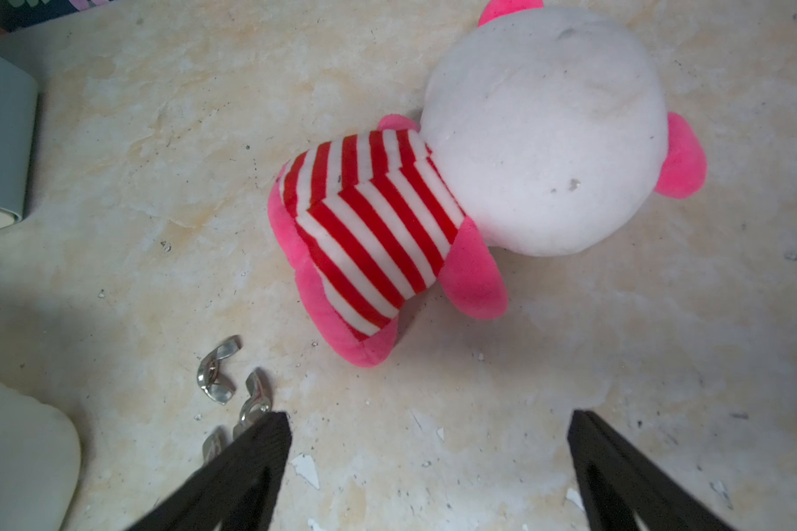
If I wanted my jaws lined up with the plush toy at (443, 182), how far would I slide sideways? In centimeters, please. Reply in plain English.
Close to 1.0 cm to the right.
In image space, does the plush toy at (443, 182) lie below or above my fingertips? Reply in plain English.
In the picture, the plush toy at (443, 182) is above the fingertips.
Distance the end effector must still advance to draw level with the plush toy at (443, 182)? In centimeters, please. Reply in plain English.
About 6.4 cm.
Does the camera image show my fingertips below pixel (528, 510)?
No.
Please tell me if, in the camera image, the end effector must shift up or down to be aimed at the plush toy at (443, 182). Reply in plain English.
Go up to aim at the plush toy at (443, 182).
